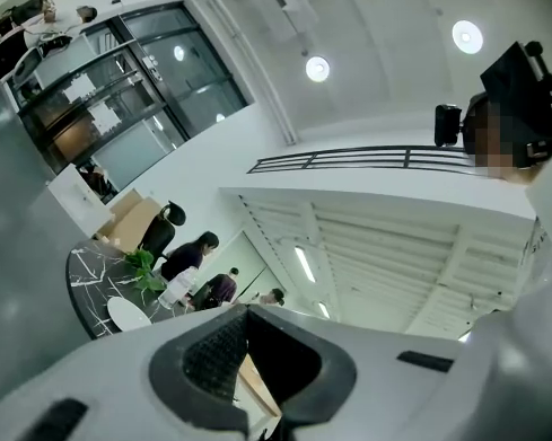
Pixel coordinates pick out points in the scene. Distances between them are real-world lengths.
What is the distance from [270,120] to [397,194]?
155.60 inches

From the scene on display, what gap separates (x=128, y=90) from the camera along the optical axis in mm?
2032

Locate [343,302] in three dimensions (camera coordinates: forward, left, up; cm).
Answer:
(436.0, -189.7, -222.0)

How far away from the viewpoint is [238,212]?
4023 mm

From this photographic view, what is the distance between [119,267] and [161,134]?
11.189 feet

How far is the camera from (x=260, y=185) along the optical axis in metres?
2.66

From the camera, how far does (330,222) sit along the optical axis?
8.752 ft

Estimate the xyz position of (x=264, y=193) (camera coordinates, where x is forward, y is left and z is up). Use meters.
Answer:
(2.673, 0.172, 0.429)

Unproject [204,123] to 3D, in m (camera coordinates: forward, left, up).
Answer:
(3.346, 1.545, 2.233)

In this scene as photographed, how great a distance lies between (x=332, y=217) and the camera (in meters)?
2.56

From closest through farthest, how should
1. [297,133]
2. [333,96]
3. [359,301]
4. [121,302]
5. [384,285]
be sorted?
[121,302]
[384,285]
[333,96]
[359,301]
[297,133]

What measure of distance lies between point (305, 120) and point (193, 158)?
2.99 meters

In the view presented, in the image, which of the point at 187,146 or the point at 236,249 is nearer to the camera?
the point at 187,146

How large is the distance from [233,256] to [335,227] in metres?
2.72

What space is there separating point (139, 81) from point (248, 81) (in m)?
2.53

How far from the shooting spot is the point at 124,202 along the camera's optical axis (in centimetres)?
219.3

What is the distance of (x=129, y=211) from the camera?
2.25 metres

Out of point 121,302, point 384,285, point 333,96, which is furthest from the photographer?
point 333,96

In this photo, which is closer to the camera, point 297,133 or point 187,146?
point 187,146

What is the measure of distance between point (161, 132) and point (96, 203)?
1.93 meters

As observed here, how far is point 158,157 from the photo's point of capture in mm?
2776

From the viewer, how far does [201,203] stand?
3.30 meters
